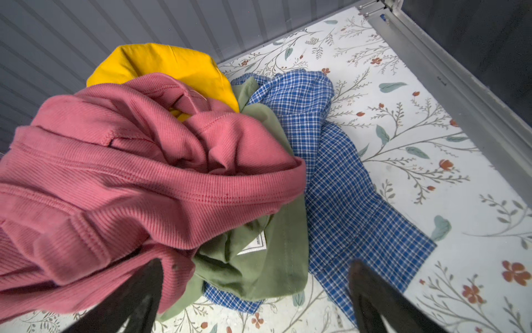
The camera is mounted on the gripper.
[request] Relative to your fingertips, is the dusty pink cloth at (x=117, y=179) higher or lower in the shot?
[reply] higher
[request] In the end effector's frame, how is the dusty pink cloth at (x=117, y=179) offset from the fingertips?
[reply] left: 0.090 metres, up: 0.023 metres, forward: 0.044 metres
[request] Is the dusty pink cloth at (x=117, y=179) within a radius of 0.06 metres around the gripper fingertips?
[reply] no
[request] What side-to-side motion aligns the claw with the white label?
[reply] right: 0.003 metres
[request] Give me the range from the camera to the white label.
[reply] 0.192 metres
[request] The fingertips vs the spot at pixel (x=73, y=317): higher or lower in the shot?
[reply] higher
